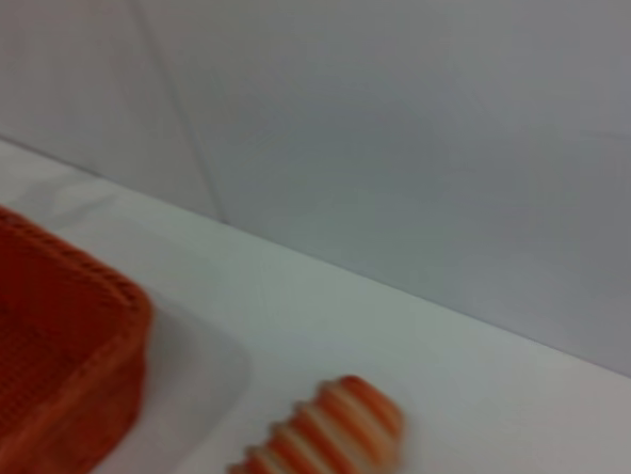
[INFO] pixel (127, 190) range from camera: 62.3 cm
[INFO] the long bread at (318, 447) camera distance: 34.3 cm
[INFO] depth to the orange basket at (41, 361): 46.1 cm
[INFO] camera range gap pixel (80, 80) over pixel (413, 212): 14.8 cm
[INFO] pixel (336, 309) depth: 46.0 cm
